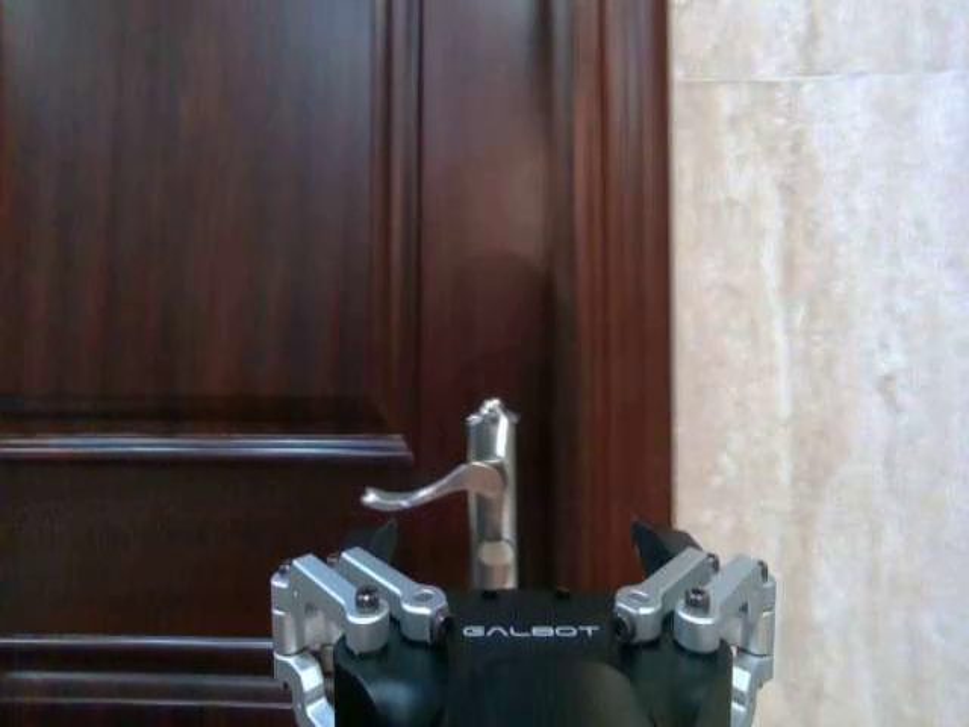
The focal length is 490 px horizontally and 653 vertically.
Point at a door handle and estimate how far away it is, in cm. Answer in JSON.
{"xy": [486, 476], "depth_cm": 39.7}
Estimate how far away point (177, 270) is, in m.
0.47
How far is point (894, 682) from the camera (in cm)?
33.0
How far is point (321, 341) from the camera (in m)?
0.46
